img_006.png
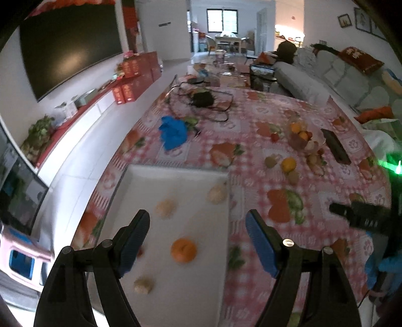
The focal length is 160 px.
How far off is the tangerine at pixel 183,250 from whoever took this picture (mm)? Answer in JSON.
{"answer_mm": 191}
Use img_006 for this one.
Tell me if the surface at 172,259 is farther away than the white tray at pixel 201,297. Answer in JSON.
{"answer": true}
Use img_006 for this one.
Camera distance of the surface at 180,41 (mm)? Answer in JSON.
{"answer_mm": 3201}
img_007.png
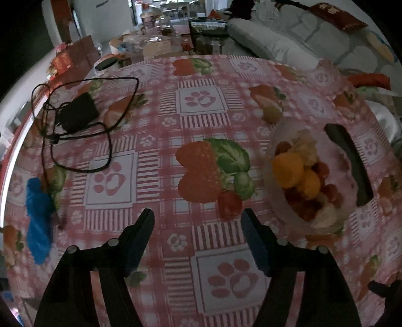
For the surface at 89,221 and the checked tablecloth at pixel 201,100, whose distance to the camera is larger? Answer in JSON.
{"answer": "checked tablecloth at pixel 201,100"}
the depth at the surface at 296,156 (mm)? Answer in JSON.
{"answer_mm": 116}
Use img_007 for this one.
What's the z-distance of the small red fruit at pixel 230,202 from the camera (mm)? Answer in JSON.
{"answer_mm": 140}
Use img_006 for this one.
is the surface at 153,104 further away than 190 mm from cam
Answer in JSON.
{"answer": true}
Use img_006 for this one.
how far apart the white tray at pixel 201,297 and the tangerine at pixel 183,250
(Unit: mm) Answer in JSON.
{"answer_mm": 80}
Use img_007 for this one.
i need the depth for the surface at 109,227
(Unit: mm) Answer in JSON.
{"answer_mm": 137}
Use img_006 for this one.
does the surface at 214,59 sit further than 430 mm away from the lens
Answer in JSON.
{"answer": true}
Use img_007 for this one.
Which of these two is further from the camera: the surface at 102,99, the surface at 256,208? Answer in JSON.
{"answer": "surface at 102,99"}
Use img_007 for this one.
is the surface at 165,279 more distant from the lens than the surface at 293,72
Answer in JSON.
{"answer": false}
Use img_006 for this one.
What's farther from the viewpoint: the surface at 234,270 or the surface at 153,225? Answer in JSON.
{"answer": "surface at 153,225"}
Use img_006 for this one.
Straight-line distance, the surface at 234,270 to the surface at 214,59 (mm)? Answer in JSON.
{"answer_mm": 1390}
